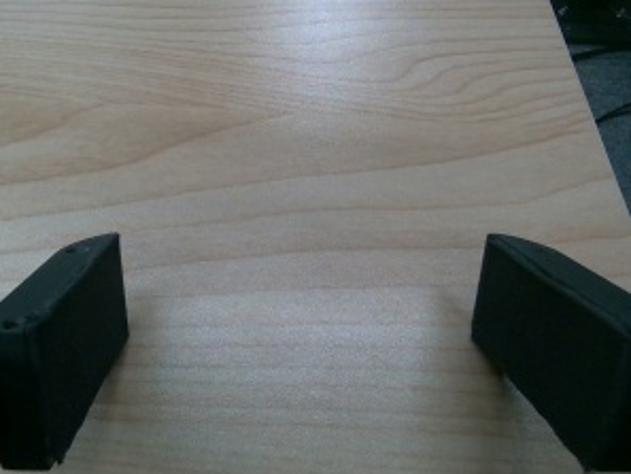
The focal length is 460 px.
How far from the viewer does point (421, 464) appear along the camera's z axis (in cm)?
9.5

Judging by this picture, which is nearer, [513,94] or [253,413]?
[253,413]

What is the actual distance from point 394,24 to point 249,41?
49 mm

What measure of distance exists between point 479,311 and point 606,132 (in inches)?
51.33

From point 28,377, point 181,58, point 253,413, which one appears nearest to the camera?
point 28,377

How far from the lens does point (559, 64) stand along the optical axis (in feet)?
0.506

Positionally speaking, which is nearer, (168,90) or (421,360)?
(421,360)

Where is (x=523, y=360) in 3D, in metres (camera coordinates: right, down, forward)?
(0.034, 0.021, 0.081)

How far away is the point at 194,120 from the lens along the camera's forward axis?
0.130 m

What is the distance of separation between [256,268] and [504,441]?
0.209ft

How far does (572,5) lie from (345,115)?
1.543 m

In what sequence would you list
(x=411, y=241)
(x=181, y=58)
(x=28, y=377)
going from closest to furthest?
(x=28, y=377) < (x=411, y=241) < (x=181, y=58)

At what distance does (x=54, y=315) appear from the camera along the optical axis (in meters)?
0.061

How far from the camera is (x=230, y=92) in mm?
136

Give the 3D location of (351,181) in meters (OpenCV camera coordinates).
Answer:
(0.009, -0.015, 0.125)

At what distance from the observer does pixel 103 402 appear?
3.65 inches

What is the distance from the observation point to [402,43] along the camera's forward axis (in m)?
0.153

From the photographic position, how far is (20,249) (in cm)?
10.6

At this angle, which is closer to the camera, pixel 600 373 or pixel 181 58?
pixel 600 373

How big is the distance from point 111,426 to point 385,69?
124 millimetres

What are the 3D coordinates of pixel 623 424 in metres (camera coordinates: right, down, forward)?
(0.040, 0.025, 0.066)

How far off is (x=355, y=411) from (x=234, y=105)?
0.089 m

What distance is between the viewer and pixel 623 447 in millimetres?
67
